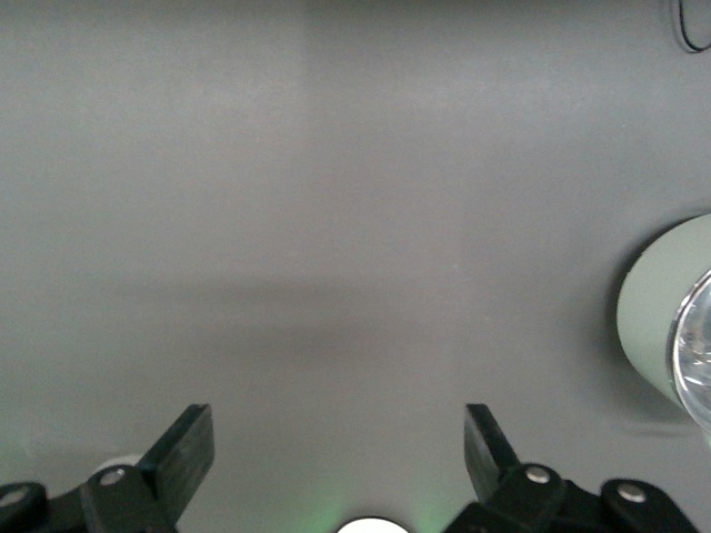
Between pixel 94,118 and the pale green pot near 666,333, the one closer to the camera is the pale green pot near 666,333.
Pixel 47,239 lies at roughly 62.9 cm from the camera.
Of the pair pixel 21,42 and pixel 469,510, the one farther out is pixel 21,42.
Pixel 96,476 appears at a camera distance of 10.8 cm.
